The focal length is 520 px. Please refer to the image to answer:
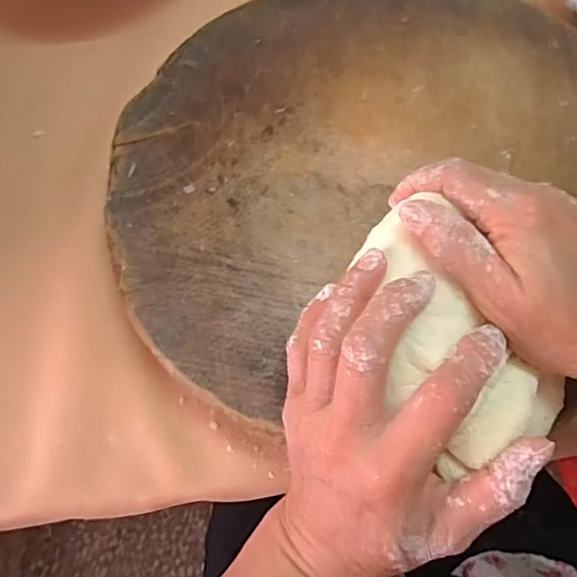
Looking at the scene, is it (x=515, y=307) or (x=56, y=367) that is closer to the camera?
(x=515, y=307)

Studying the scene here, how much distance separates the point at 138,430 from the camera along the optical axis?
0.328 m

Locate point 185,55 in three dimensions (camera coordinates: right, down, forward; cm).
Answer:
(-7.7, -17.3, 38.0)

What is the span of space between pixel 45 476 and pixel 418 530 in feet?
0.720

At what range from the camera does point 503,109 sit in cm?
33.6

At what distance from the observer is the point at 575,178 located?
1.018ft

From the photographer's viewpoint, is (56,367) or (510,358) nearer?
(510,358)

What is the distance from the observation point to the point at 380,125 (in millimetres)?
339

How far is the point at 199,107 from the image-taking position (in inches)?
14.26

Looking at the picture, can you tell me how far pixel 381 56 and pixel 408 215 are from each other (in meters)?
0.193

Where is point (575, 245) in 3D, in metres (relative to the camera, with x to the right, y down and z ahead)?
(0.118, -0.017, 0.206)

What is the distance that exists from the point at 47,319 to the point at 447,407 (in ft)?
0.886

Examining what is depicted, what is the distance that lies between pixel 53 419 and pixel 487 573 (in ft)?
1.066

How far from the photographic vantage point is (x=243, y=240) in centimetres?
32.3

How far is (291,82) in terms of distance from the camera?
1.185 feet

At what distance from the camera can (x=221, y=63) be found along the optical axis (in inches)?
14.72

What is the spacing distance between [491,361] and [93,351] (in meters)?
0.248

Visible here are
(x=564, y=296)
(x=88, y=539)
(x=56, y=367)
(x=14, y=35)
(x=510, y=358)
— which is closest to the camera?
(x=564, y=296)

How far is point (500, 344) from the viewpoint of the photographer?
0.210 meters

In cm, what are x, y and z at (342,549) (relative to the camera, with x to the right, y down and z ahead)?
(2.4, 10.9, 23.3)

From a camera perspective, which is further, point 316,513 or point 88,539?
point 88,539

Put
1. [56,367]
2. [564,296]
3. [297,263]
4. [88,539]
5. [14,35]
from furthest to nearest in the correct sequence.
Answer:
[88,539] > [14,35] > [56,367] > [297,263] > [564,296]

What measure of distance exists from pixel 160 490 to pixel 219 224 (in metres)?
0.157
